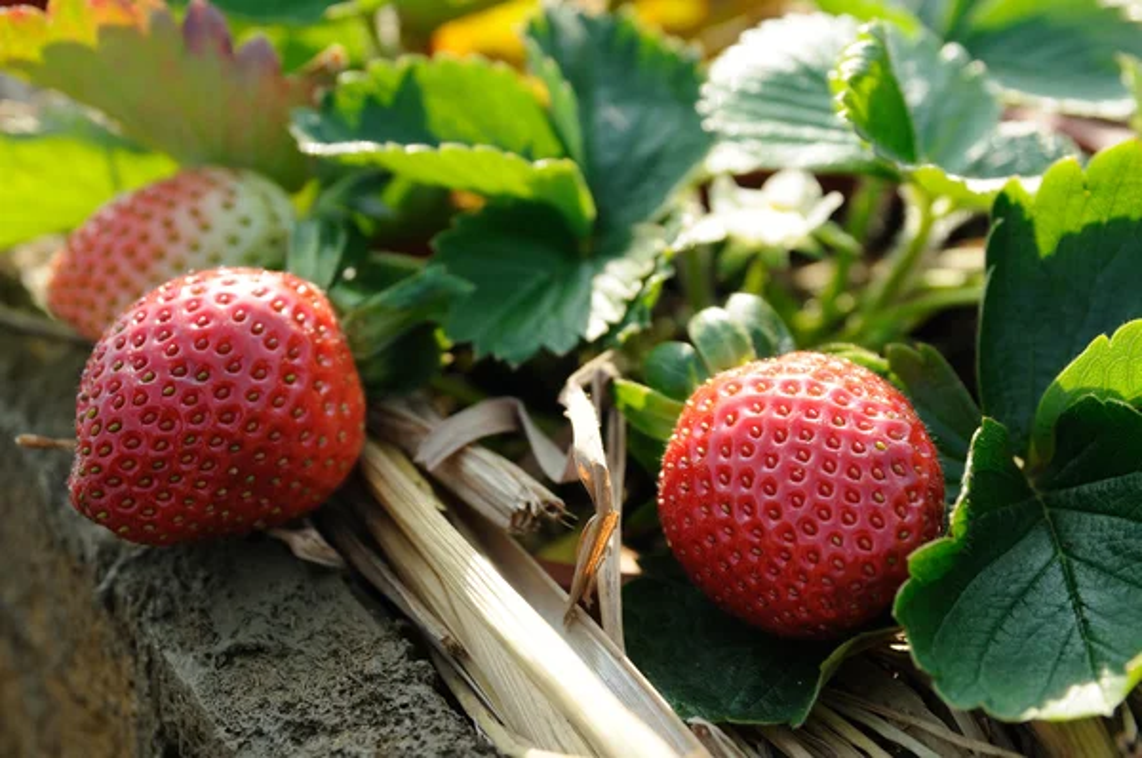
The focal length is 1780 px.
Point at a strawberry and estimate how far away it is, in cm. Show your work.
Location: (217, 410)
Edge pixels: (73, 501), (339, 330)
Apparent size = √((339 − 73)² + (501 − 330)²) = 316 px
Actual size ≈ 3.6 cm
Distance = focal length × actual size / apparent size = 1780 × 3.6 / 316 = 20.3 cm
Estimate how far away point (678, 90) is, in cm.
25.4
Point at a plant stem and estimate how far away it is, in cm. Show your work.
Location: (897, 263)
Edge pixels: (853, 338), (931, 199)
Apparent size = √((931 − 853)² + (338 − 199)²) = 159 px
Actual size ≈ 2.4 cm
Distance = focal length × actual size / apparent size = 1780 × 2.4 / 159 = 26.9 cm
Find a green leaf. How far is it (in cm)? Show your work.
Location: (450, 134)
Edge pixels: (297, 115), (579, 172)
Apparent size = √((579 − 297)² + (172 − 115)²) = 288 px
Actual size ≈ 3.9 cm
Distance = focal length × actual size / apparent size = 1780 × 3.9 / 288 = 24.1 cm
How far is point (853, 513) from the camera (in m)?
0.189
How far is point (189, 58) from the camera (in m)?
0.236
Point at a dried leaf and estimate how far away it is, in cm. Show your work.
Location: (472, 471)
Edge pixels: (375, 406), (568, 518)
Apparent size = √((568 − 375)² + (518 − 406)²) = 223 px
Actual size ≈ 2.7 cm
Distance = focal length × actual size / apparent size = 1780 × 2.7 / 223 = 21.6 cm
